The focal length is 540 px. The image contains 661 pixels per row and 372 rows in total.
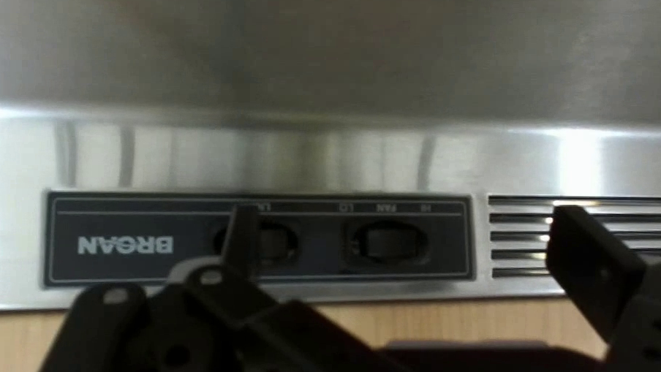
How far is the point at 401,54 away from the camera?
0.504 feet

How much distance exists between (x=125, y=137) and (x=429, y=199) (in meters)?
0.106

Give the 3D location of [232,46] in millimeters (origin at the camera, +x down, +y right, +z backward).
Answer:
(-38, -27, -146)

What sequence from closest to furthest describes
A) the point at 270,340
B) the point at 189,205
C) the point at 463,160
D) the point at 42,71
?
1. the point at 270,340
2. the point at 42,71
3. the point at 189,205
4. the point at 463,160

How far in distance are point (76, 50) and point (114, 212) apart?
5.2 centimetres

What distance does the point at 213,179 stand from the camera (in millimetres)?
175

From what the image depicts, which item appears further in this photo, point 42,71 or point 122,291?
point 42,71

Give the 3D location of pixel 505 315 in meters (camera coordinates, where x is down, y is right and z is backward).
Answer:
(0.047, 0.063, -0.198)

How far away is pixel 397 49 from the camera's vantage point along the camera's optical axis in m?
0.151

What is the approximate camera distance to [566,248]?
0.504ft

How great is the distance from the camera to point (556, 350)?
0.323 ft

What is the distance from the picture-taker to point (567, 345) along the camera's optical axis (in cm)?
20.3

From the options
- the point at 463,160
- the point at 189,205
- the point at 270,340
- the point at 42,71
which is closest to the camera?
the point at 270,340

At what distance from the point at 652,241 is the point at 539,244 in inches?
1.88

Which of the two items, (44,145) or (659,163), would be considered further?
(659,163)

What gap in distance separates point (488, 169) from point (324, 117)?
64mm

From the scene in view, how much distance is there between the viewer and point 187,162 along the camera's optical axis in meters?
0.174

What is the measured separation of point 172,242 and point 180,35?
0.219 feet

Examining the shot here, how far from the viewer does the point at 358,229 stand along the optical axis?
0.605 ft

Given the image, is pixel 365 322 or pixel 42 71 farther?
pixel 365 322

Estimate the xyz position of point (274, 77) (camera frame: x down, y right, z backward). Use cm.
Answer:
(-3.3, -1.7, -16.2)

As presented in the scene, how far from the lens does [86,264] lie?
0.539 feet

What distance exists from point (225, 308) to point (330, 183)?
0.087 m
